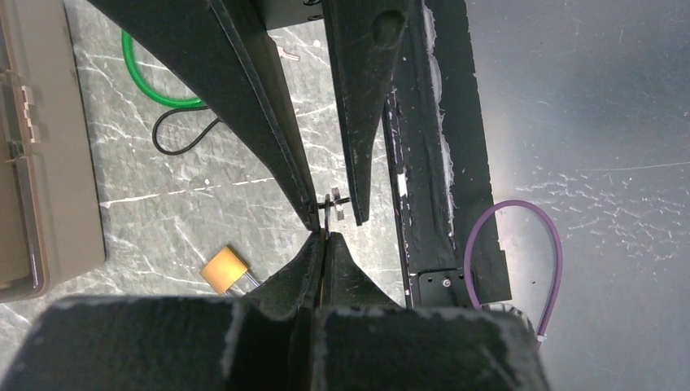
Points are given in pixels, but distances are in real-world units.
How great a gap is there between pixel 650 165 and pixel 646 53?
0.138 metres

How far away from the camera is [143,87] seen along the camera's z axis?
494 millimetres

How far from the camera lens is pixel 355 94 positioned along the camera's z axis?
0.093 metres

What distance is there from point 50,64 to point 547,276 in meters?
0.707

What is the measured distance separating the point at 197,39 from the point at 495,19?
474 millimetres

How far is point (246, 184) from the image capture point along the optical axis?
49.1cm

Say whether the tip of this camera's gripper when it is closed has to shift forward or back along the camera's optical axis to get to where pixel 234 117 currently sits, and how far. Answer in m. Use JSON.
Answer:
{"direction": "back", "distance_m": 0.056}

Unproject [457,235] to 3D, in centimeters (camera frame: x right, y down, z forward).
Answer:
(14.8, 5.0, 45.7)

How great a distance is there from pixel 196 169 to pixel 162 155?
0.056m

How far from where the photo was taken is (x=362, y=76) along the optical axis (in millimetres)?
89

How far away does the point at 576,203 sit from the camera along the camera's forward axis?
44.1 centimetres

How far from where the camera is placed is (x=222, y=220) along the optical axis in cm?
49.7

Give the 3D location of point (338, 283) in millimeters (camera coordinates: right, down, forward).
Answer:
(-1, 22, 88)

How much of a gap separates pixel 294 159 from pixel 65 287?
603 millimetres

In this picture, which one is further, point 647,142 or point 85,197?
point 85,197

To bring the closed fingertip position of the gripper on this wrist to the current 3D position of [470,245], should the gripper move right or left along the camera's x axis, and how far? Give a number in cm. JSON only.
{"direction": "right", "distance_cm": 17.0}

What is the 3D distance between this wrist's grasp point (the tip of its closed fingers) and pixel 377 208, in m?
0.327

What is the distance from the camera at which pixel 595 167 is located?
17.22 inches

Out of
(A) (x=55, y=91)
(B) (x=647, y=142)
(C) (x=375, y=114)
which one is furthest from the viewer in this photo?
(A) (x=55, y=91)

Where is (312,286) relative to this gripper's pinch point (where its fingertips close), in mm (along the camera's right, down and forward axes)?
(-2, 4, -62)

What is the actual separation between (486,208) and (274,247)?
28.7cm

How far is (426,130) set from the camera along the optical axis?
0.461m

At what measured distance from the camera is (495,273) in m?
0.453

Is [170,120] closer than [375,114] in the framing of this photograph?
No

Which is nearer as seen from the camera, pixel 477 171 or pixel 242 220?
pixel 477 171

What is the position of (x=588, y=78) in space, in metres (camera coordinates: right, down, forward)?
(0.306, -0.149, 0.435)

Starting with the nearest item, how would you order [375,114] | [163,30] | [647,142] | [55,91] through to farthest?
[163,30]
[375,114]
[647,142]
[55,91]
